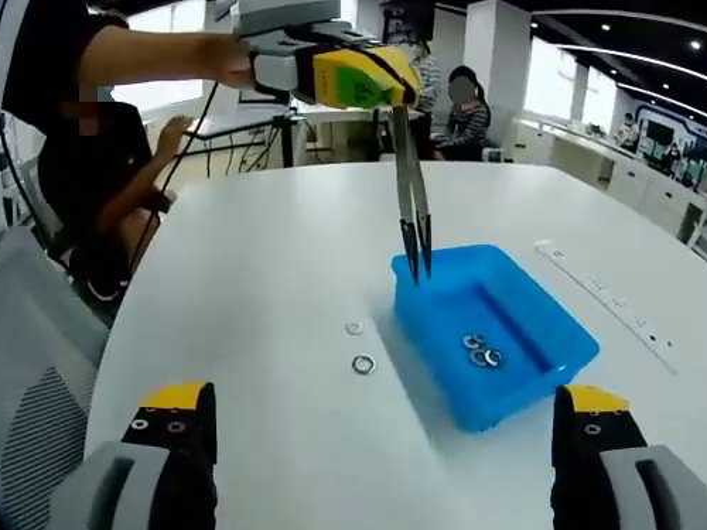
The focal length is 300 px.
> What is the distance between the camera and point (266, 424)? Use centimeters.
18.6 cm
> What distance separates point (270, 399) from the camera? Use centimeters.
20.4 cm
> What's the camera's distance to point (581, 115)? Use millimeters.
3999 mm
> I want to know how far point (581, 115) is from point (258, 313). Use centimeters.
653.4 cm
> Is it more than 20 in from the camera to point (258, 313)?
no
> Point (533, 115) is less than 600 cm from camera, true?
yes
